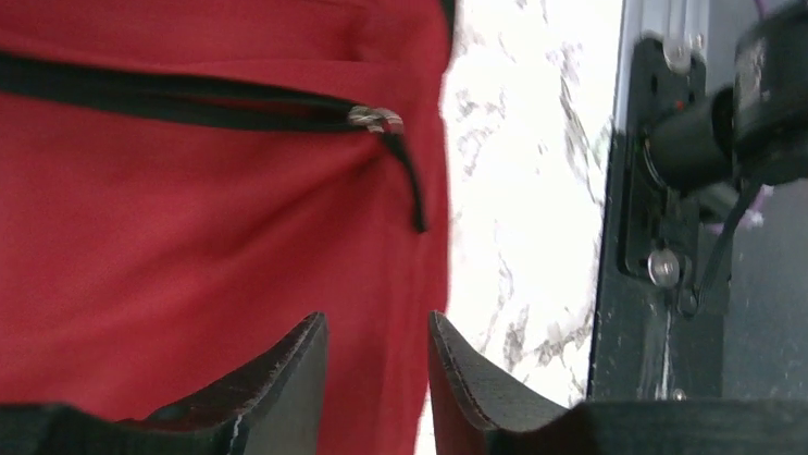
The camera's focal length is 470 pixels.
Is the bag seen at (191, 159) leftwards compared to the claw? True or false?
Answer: True.
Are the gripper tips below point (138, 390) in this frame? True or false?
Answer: False.
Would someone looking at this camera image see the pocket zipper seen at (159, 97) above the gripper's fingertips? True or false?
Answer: True.
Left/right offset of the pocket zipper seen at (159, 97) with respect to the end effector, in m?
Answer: Left: 0.078m.
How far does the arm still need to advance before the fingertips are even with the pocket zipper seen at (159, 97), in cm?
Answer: 7.2cm.
